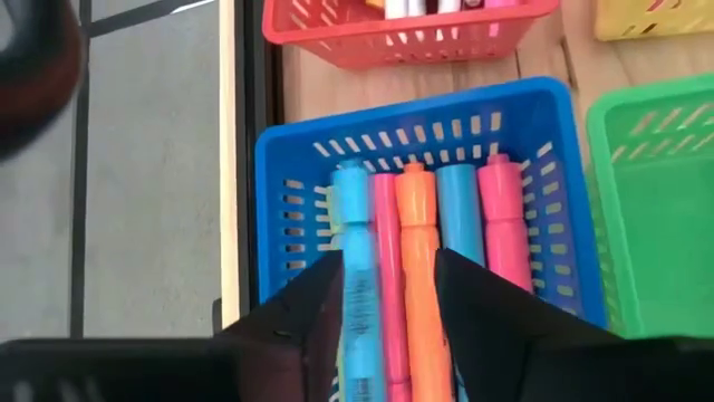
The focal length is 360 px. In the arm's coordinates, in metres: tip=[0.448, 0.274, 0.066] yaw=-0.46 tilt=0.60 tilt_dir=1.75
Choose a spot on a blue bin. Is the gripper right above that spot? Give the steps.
Blue bin: at (279, 191)
Going straight down, the gripper lands at: (425, 262)
Offset right in the picture ≈ -0.054 m
Offset up in the picture ≈ 0.030 m
Picture right, in the arm's axes = (cos(yaw), sin(yaw)) = (cos(-0.46), sin(-0.46)) = (0.896, -0.444)
Picture up, in the arm's axes = (-sin(yaw), cos(yaw)) = (0.444, 0.896)
Move = offset right × picture right + offset up × picture up = -0.054 × (0.896, -0.444) + 0.030 × (0.444, 0.896) = (-0.035, 0.051) m
Goal = tip + move = (0.448, 0.274) + (-0.035, 0.051) = (0.413, 0.325) m
Length of the move = √((-0.035)² + 0.051²) = 0.062 m
Lined up (within 0.02 m)? 0.062 ≥ 0.02, so no
